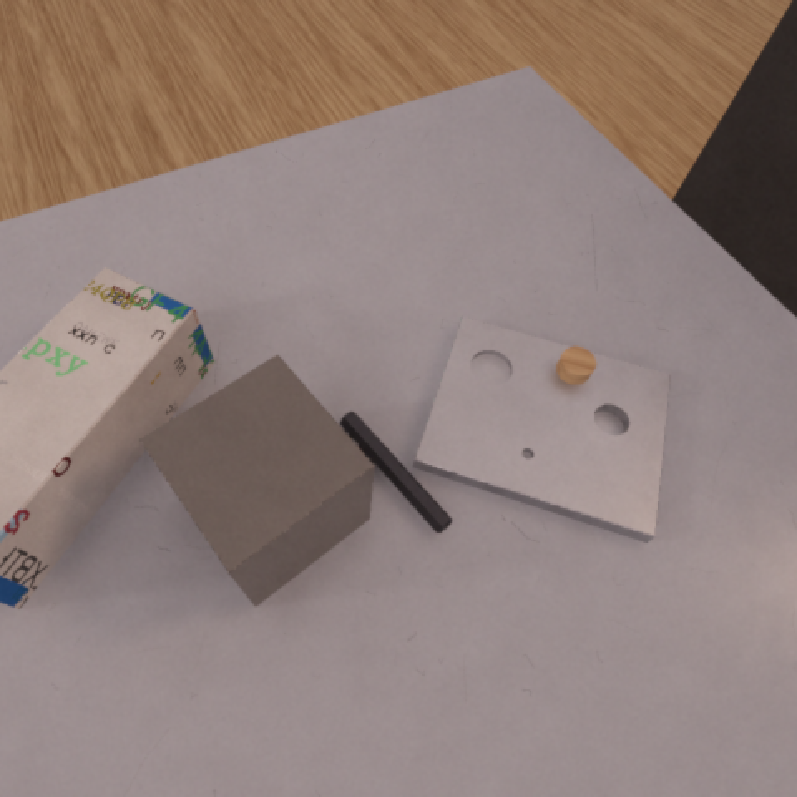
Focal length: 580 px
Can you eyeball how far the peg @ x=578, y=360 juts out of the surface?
8 millimeters
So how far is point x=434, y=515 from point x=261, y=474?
81 millimeters
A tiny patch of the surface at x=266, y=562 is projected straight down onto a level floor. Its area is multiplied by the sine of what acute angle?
0 degrees
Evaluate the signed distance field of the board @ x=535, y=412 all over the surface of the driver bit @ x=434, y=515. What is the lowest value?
4 millimeters
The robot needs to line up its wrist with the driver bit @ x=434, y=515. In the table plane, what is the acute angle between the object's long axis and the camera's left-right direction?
49 degrees
